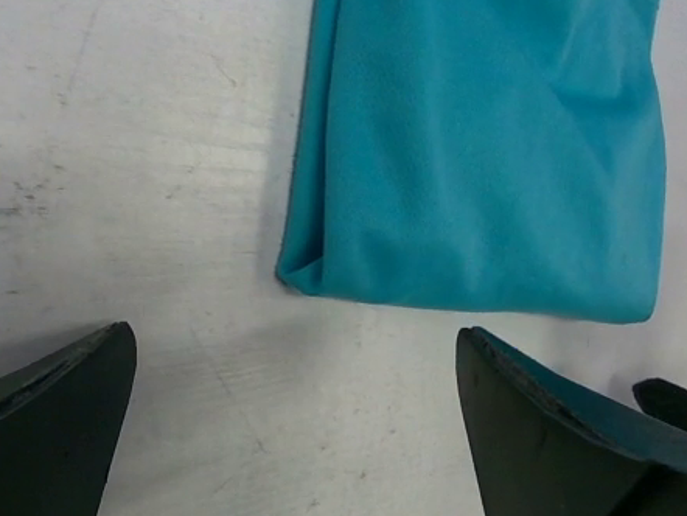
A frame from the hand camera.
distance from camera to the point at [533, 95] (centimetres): 22.4
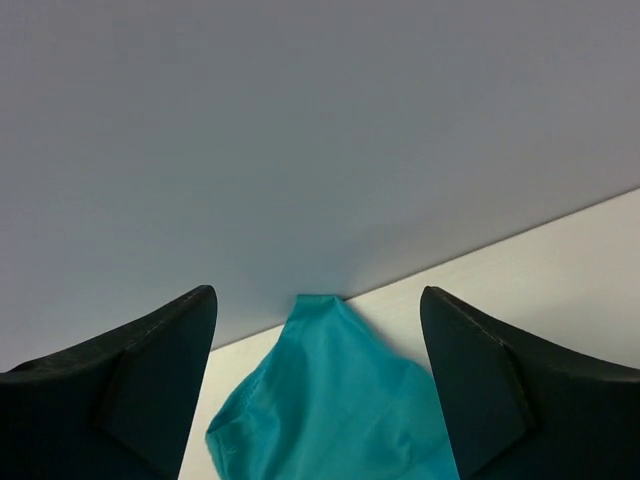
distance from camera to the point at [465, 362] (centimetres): 10.0
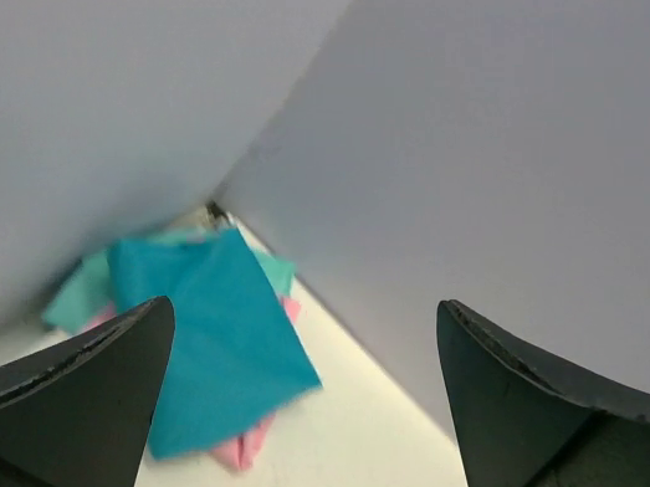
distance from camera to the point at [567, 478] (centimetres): 7.0
